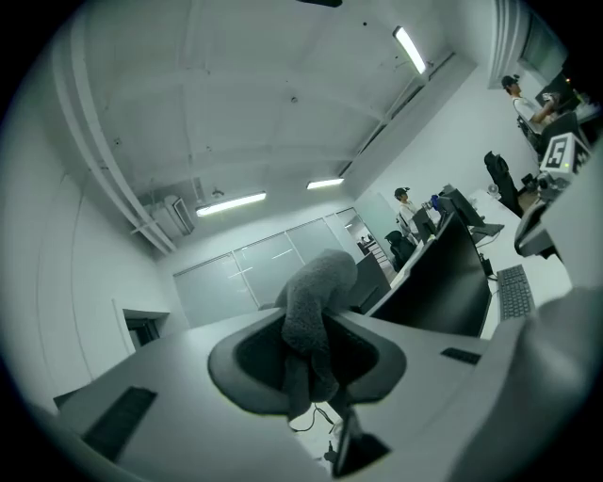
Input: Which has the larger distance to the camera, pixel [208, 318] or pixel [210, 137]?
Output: Pixel [208, 318].
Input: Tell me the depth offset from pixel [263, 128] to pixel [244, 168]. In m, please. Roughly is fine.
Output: ~0.5m.
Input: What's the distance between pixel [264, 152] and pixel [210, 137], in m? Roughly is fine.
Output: ~1.0m.
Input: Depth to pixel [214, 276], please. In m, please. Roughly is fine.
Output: ~2.2m.
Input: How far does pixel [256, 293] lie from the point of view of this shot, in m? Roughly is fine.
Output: ~2.4m.
